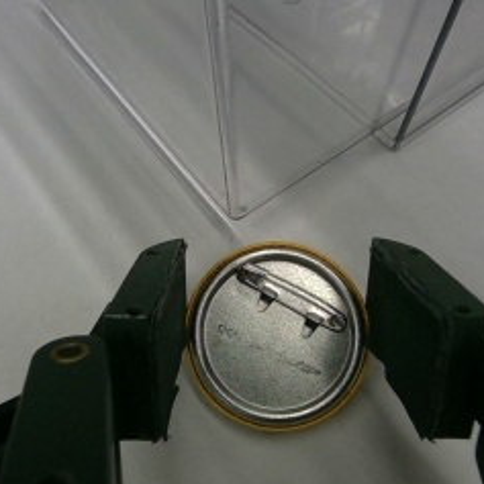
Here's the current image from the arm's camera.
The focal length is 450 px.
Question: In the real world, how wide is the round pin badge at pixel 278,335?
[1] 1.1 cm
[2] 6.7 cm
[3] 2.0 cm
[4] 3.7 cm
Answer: 4

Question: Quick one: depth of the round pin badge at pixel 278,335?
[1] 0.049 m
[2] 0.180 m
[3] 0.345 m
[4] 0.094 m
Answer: 4

